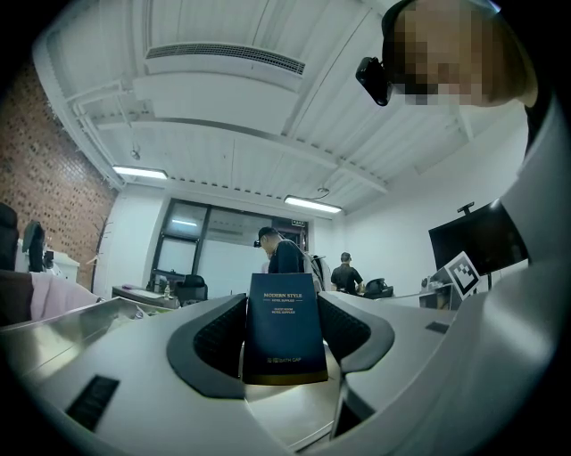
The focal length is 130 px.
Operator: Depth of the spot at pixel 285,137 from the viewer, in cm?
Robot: Maybe 166.4 centimetres.
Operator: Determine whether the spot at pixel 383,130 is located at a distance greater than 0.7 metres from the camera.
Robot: yes
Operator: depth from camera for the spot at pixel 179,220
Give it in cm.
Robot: 266.2 centimetres or so.
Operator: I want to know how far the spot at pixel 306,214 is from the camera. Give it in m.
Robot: Maybe 3.697 metres.
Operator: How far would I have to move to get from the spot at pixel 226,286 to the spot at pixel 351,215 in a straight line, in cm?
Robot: I'd say 377.4 centimetres.
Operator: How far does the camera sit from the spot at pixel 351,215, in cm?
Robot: The depth is 374.9 centimetres.
